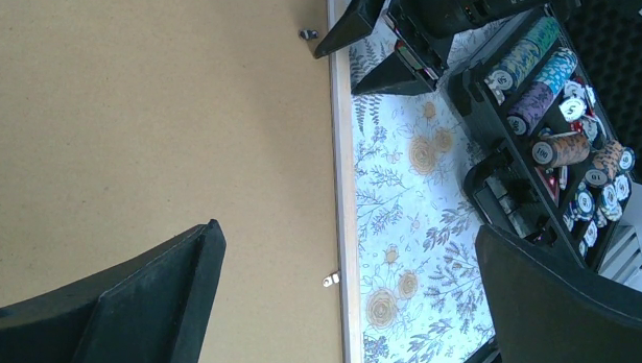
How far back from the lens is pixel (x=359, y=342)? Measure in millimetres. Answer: 421 millimetres
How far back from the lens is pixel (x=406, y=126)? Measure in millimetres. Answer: 487 millimetres
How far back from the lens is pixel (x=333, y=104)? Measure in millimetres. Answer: 436 millimetres
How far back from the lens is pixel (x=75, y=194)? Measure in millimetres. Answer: 316 millimetres
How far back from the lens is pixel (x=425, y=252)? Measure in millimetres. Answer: 481 millimetres
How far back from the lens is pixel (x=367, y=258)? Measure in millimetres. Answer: 441 millimetres
